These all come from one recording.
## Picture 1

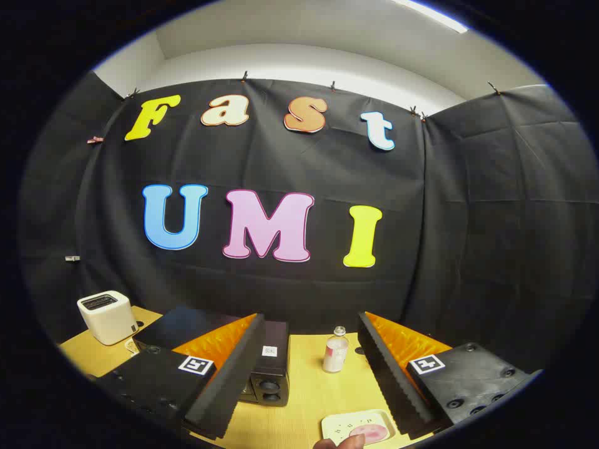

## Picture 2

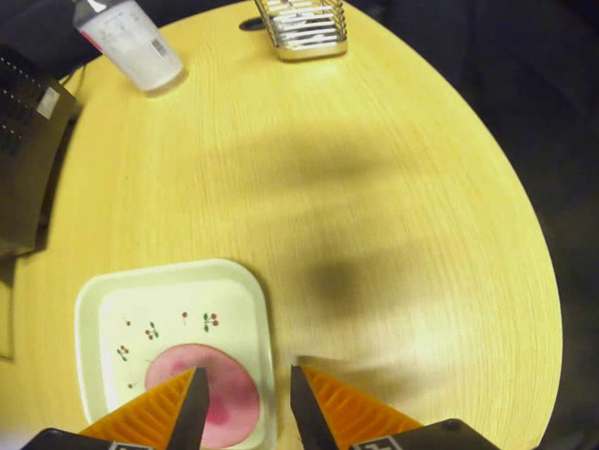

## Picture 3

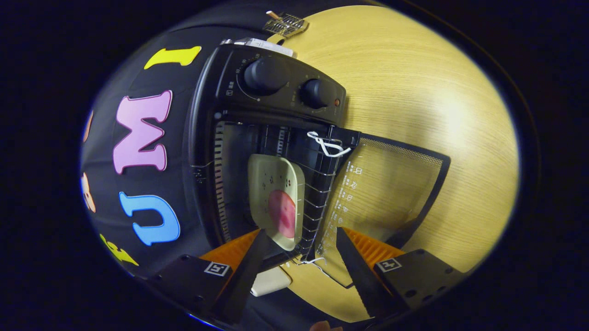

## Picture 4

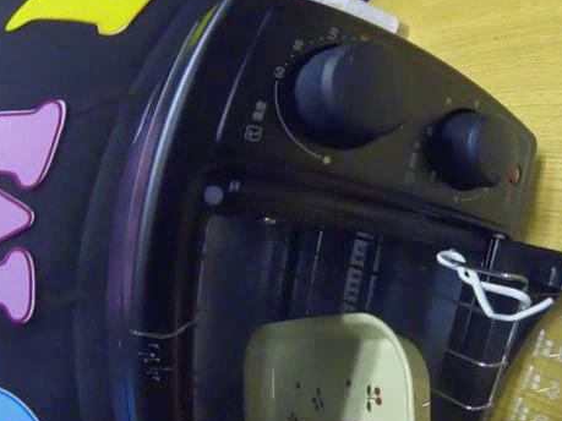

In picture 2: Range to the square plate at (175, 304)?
Its depth is about 0.179 m.
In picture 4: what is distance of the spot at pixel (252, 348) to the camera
I'd say 0.216 m.
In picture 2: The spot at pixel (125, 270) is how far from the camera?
0.197 m, roughly.
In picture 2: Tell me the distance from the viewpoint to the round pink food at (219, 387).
It's roughly 0.150 m from the lens.
